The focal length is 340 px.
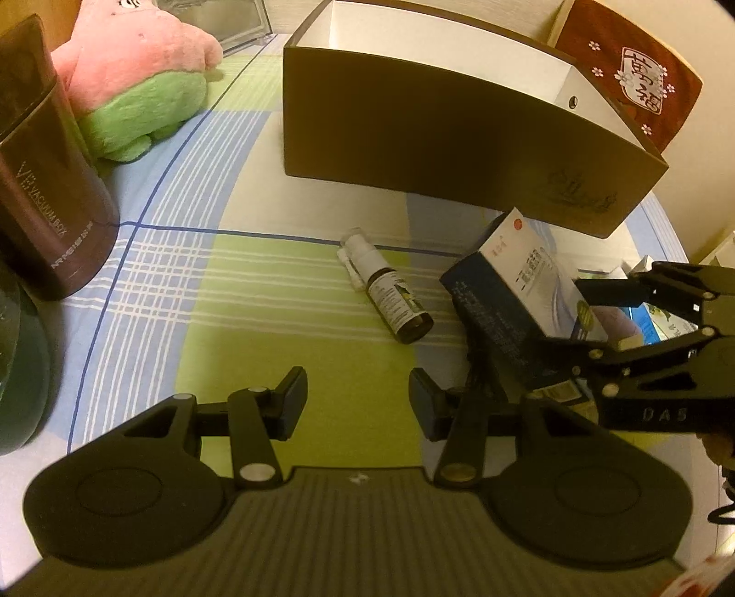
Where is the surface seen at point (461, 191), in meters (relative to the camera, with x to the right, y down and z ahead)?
(0.088, -0.086, 0.278)

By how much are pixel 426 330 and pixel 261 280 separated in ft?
0.374

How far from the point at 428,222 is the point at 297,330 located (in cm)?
13.8

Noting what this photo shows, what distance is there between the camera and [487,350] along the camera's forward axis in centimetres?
19.1

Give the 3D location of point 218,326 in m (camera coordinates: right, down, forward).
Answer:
(-0.089, 0.022, 0.205)

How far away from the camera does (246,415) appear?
84mm

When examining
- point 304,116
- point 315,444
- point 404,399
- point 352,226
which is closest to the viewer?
point 315,444

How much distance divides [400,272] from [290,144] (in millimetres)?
131

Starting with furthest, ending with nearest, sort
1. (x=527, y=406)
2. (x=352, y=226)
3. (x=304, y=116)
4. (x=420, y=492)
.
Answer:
(x=352, y=226) → (x=304, y=116) → (x=527, y=406) → (x=420, y=492)

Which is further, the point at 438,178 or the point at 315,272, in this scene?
the point at 438,178

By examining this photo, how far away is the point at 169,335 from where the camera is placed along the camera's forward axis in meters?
0.196

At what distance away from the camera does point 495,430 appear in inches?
3.41

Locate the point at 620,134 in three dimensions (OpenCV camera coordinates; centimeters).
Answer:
(28.8, -17.3, 26.6)

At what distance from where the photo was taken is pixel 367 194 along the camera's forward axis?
0.915 feet

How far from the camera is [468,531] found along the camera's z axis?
4.4 cm

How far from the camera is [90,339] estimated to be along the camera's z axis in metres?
0.182

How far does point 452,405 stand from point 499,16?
645 millimetres

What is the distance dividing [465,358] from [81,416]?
10.16 inches

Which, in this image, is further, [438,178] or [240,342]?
[438,178]

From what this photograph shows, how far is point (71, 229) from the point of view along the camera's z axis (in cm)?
16.7

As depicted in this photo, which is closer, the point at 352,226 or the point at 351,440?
the point at 351,440

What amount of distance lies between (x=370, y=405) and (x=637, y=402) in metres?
0.144

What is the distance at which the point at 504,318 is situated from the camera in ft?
0.572
